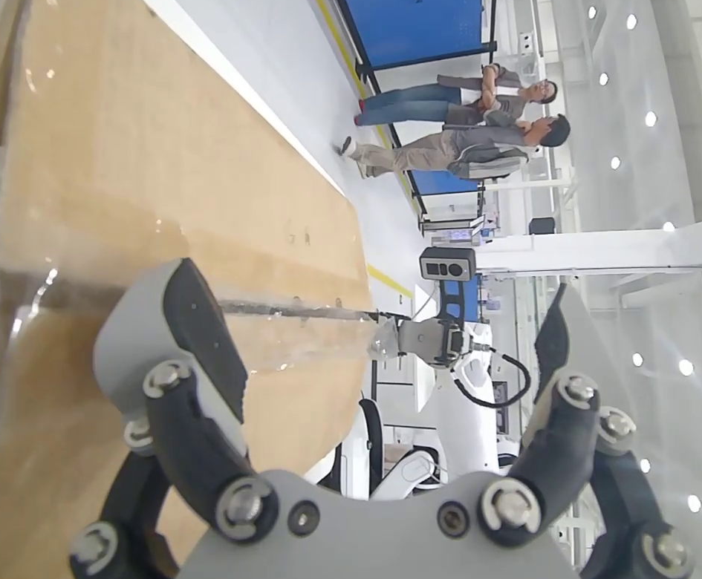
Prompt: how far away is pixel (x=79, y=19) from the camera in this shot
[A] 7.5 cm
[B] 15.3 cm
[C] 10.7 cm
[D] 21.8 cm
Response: C

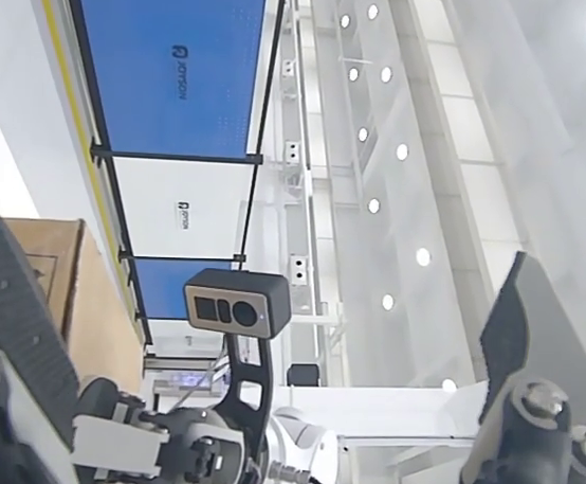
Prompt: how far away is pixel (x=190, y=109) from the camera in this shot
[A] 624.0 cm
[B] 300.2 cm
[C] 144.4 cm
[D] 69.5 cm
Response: B

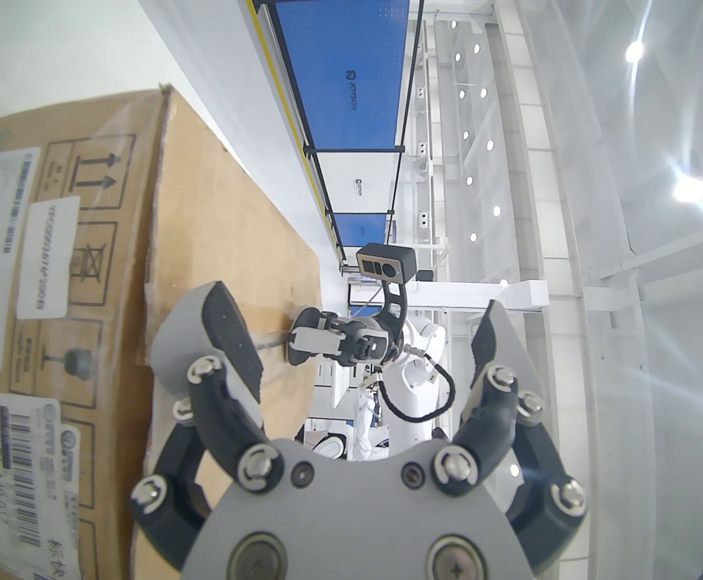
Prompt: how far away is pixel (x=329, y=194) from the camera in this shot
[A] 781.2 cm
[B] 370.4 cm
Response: B

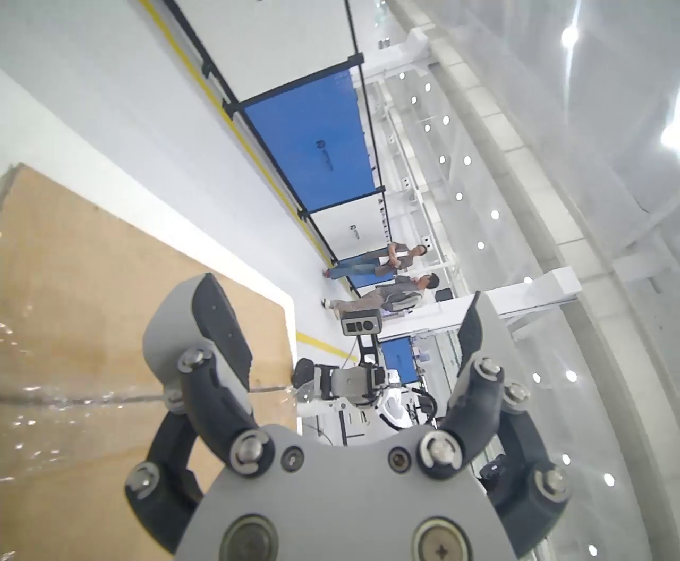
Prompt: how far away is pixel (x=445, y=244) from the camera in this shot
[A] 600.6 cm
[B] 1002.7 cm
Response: A

